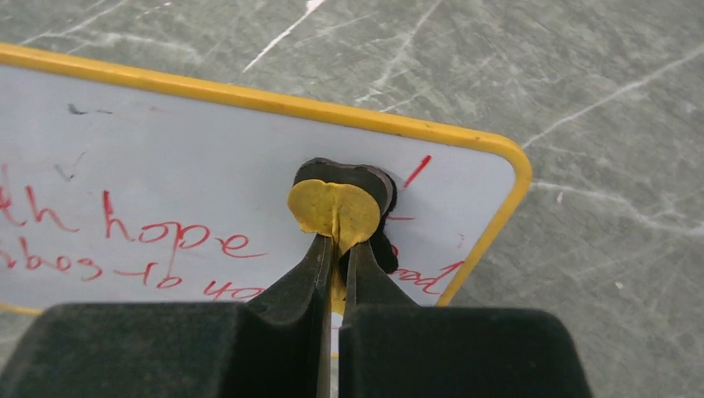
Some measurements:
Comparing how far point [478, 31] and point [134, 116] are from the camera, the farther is point [478, 31].
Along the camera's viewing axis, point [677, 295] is 10.4in out.
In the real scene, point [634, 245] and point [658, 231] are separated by 0.8in, point to point.
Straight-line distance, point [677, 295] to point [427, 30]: 11.1in.
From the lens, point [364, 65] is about 12.0in away.
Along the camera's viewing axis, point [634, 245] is 10.6in out.
